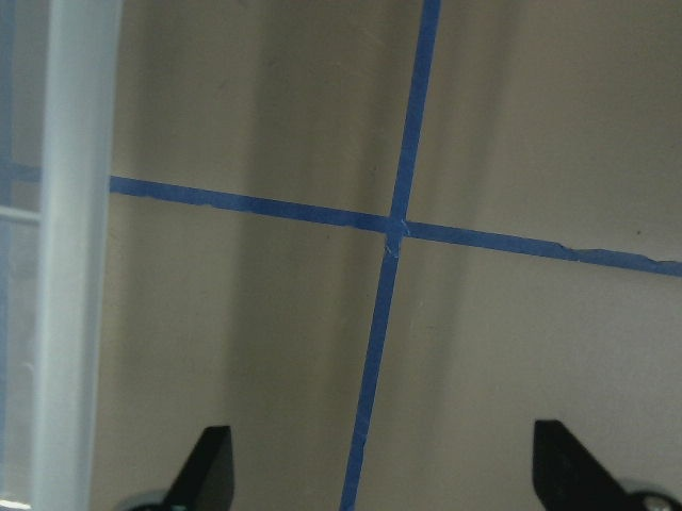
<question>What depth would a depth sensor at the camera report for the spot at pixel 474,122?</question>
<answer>29.5 cm.</answer>
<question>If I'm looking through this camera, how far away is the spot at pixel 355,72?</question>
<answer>28.9 cm.</answer>
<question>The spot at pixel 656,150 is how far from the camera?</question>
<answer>29.9 cm.</answer>
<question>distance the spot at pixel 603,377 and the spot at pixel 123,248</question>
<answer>31.9 cm.</answer>
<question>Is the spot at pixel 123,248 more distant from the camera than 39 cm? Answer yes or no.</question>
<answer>No.</answer>
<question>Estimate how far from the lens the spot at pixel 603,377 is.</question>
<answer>32.5 cm.</answer>
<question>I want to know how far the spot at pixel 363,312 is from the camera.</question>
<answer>31.6 cm.</answer>
